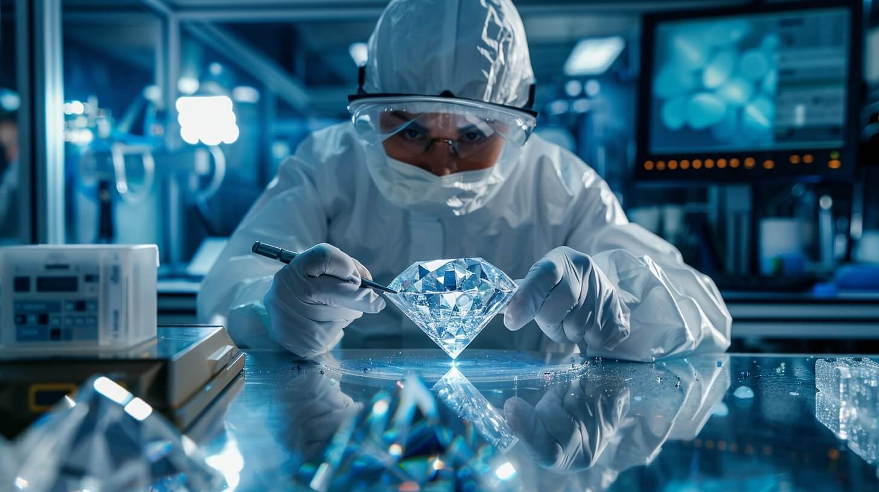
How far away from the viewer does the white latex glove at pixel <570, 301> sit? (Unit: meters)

about 0.802 metres

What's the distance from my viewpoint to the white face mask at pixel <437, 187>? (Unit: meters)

about 0.933 metres

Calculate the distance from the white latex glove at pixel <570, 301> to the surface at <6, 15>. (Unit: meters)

about 0.959 metres

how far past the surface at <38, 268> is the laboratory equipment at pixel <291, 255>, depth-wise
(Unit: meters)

about 0.222 metres

